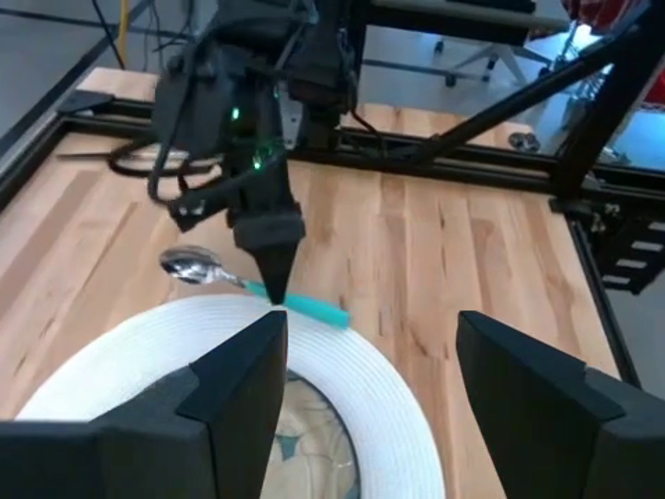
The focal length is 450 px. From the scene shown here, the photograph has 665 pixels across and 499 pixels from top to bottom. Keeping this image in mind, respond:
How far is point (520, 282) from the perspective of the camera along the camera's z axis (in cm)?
55.0

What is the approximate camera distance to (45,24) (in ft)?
8.608

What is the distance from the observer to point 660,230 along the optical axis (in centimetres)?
69.8

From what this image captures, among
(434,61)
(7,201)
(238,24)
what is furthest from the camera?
(434,61)

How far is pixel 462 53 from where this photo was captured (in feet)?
9.045

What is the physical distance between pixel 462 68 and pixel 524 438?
2865mm

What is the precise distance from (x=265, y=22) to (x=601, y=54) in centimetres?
41.8

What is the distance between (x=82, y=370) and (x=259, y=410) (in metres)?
0.417

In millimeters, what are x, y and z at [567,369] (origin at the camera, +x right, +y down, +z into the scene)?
(39, 20, 73)

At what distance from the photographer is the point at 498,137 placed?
75.6 cm

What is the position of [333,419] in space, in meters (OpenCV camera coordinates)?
(0.001, 0.147, 0.388)

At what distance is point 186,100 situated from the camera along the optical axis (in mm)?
317

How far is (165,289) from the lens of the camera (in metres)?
0.493

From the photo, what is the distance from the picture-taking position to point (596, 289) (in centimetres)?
55.3

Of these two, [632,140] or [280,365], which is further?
[632,140]

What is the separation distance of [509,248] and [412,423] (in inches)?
11.21

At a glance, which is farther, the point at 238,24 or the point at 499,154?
the point at 499,154
